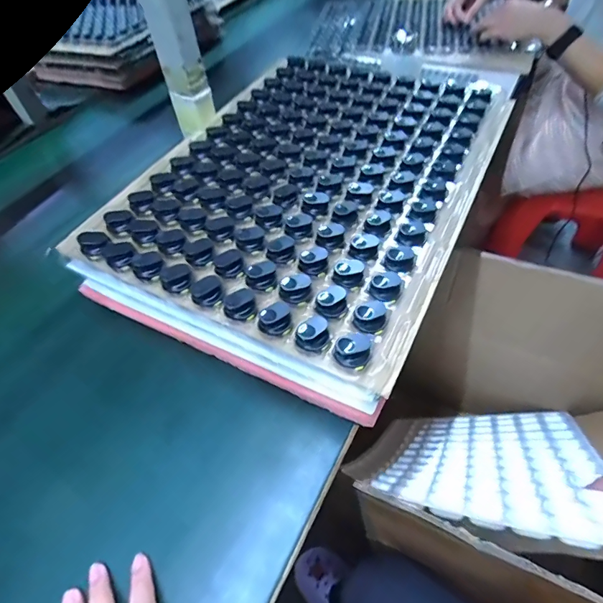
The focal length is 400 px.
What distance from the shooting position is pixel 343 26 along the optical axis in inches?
38.27

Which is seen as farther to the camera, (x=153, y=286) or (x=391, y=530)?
(x=391, y=530)

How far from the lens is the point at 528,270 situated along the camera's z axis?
610 mm

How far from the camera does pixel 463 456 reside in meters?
0.651

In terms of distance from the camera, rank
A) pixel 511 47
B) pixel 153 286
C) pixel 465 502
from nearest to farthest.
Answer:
pixel 153 286 < pixel 465 502 < pixel 511 47

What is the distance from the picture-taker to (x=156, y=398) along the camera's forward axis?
430 mm

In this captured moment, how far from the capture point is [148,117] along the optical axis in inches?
34.89

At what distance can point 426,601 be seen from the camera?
1.513 feet

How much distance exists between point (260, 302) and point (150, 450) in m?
0.193

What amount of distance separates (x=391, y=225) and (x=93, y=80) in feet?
2.434

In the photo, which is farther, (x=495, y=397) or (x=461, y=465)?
(x=495, y=397)

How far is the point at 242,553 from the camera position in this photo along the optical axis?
0.332m

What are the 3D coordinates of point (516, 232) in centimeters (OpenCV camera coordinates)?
(62.7, -20.2, 116.6)

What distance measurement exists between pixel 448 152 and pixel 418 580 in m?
0.514

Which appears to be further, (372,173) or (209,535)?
(372,173)

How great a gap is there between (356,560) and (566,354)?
60.3 cm

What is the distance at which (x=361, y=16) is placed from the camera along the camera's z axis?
3.193 ft

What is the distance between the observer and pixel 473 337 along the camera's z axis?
0.775m

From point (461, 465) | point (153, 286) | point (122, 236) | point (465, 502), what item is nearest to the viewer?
point (153, 286)

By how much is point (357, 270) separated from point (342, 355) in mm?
90

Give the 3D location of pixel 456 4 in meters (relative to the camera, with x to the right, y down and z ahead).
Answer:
(0.338, -0.646, 0.869)

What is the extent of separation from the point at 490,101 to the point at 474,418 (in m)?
0.618

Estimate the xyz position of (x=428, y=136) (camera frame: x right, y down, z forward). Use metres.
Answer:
(0.156, -0.203, 0.491)
